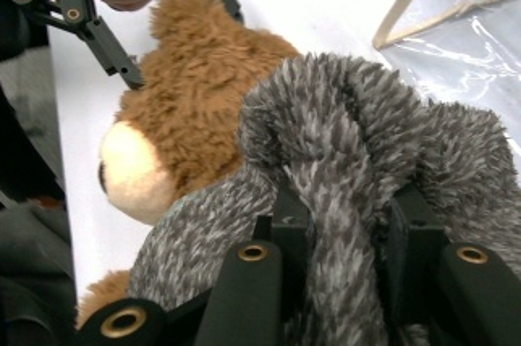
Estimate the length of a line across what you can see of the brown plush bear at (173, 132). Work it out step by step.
Real span ~ 11.8 cm
Edge pixels: (130, 216), (232, 19)
Apparent span = sqrt((232 - 130)**2 + (216 - 19)**2) = 222 px
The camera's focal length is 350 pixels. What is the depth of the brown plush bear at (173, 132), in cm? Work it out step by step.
Depth = focal length * real span / apparent span = 350 * 11.8 / 222 = 18.6 cm
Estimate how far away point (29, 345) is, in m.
0.275
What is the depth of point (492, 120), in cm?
11.2
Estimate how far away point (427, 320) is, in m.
0.077
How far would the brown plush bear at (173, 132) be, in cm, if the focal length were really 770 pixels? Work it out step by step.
Depth = focal length * real span / apparent span = 770 * 11.8 / 222 = 40.9 cm
